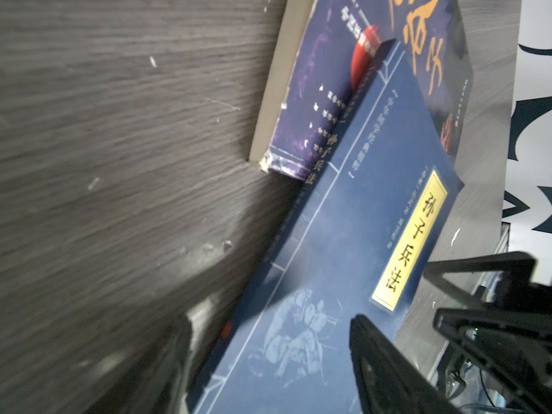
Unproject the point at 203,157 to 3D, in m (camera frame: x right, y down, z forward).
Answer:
(-0.030, -0.019, 0.092)

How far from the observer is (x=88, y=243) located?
73 millimetres

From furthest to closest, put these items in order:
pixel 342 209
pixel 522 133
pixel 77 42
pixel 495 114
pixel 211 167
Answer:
pixel 522 133 → pixel 495 114 → pixel 342 209 → pixel 211 167 → pixel 77 42

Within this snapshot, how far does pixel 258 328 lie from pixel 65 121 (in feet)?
0.329

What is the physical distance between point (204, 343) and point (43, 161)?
8.8 centimetres

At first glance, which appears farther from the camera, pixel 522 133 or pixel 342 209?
pixel 522 133

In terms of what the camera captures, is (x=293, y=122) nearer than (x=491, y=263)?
Yes

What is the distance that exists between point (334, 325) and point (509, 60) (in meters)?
0.503

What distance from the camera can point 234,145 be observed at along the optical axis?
100 millimetres

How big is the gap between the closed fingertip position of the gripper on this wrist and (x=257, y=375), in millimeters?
30

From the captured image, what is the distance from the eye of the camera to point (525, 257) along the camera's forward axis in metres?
0.196

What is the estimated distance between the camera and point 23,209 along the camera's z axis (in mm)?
63

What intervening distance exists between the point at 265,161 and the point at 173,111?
39 millimetres

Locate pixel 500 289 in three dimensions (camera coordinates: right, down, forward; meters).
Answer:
(0.193, 0.067, 0.208)

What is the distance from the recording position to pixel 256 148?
101 millimetres

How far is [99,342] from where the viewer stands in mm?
80

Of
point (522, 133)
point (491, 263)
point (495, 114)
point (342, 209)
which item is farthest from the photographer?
point (522, 133)

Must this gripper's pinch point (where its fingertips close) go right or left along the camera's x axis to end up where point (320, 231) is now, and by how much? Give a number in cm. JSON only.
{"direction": "right", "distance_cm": 2.5}

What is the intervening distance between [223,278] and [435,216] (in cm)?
15.9

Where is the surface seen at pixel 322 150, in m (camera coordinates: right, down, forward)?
(0.023, -0.026, 0.113)

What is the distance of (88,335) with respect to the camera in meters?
0.077

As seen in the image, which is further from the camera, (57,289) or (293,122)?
(293,122)

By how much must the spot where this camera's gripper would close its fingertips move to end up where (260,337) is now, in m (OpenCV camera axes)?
(-0.003, 0.008, 0.011)

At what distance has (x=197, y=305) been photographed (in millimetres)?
100

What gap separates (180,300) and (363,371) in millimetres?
74

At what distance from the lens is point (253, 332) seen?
0.105m

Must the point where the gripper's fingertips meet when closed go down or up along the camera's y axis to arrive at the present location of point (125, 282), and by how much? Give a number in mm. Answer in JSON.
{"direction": "up", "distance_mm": 22}
